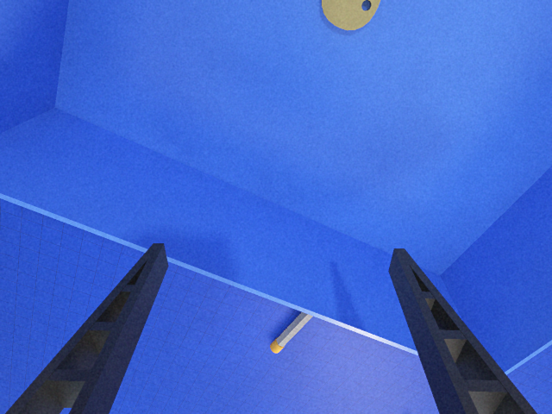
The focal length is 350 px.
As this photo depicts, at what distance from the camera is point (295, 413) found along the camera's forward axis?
0.328 meters

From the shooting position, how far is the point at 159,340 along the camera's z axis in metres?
0.279

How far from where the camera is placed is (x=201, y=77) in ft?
0.547

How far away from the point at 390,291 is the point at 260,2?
0.154m

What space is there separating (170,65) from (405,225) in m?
0.156

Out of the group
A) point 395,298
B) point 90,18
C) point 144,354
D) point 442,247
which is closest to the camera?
point 90,18

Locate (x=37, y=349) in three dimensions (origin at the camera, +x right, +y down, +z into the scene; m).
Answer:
(-0.203, 0.121, 0.294)

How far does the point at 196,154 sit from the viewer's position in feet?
0.618

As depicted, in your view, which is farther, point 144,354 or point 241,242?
point 144,354

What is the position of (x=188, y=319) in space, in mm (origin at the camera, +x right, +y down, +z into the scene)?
(-67, 86, 264)

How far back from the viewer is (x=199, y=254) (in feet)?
0.466

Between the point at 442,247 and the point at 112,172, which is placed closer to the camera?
the point at 112,172

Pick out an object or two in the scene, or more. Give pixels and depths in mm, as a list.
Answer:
- bin (299, 148): 184 mm

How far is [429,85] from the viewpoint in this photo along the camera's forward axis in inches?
6.45

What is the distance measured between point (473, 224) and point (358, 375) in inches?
6.51

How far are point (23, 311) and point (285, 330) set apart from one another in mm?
204

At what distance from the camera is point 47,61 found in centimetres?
15.5

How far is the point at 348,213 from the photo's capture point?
204 millimetres
